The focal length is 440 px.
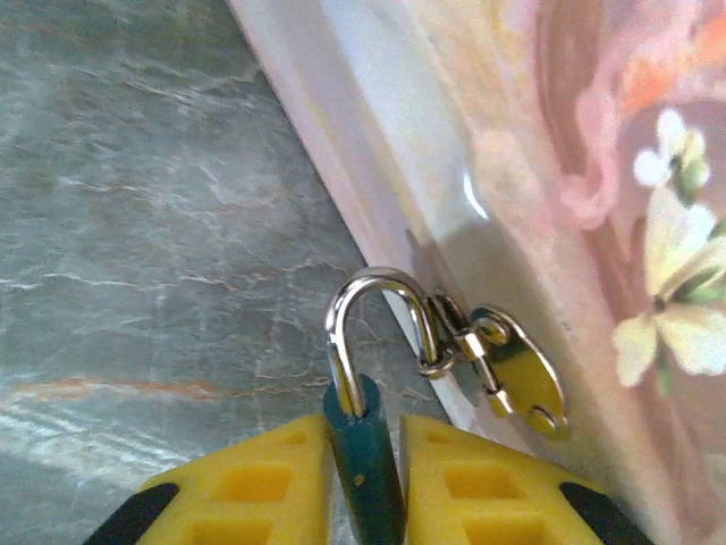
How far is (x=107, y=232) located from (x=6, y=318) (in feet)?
0.11

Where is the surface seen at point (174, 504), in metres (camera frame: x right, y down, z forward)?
(-0.027, 0.032, 0.060)

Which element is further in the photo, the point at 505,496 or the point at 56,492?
the point at 56,492

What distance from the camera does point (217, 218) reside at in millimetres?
130

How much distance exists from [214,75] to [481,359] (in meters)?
0.11

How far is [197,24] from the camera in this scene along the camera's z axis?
12.8cm

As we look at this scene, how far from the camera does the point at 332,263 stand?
0.14m

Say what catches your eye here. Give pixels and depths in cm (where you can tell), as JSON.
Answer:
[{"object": "brass hasp", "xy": [517, 369], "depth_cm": 6.5}, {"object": "pink box", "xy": [543, 136]}, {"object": "padlock", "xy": [363, 472], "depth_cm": 7.6}, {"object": "silver shackle", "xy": [374, 284], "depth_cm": 7.7}]

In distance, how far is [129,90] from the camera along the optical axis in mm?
124

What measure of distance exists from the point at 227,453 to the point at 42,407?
80 mm

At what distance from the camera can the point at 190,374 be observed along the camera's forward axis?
0.13m

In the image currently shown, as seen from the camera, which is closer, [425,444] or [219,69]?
[425,444]

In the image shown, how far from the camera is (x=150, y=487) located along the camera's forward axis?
64 mm

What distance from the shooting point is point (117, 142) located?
0.12 m

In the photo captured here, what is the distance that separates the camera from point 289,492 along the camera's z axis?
0.209ft

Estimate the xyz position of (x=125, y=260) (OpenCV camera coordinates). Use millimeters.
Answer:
(-68, -2, 124)
